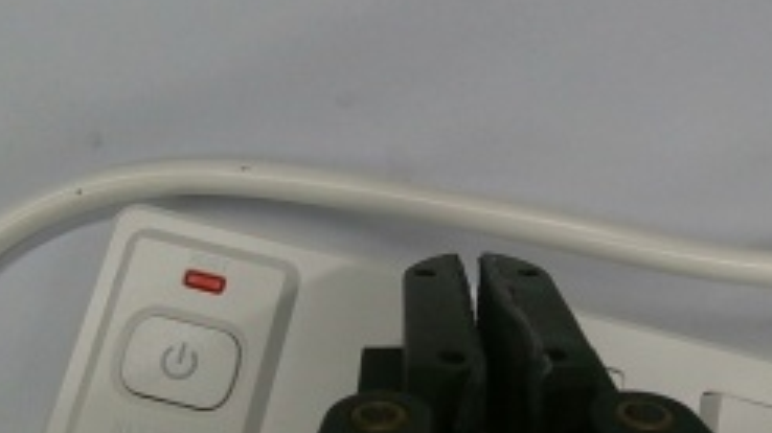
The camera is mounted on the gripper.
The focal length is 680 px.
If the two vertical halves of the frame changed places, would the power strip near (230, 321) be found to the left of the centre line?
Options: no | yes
no
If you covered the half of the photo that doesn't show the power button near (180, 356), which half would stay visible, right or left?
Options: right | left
left
